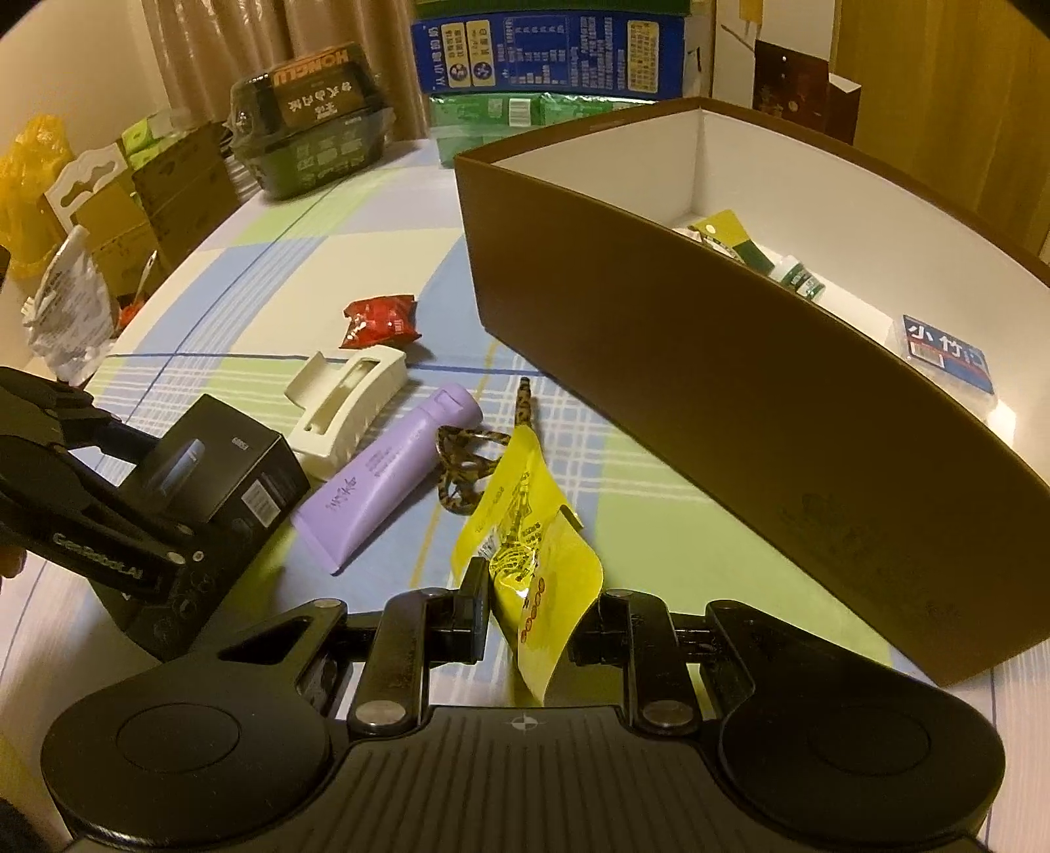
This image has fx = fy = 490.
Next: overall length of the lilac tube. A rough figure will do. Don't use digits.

One hundred eleven millimetres

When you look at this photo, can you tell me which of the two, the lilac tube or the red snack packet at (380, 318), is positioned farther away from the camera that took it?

The red snack packet

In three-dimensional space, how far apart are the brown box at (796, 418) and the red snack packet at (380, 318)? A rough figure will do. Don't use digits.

Two hundred thirty-nine millimetres

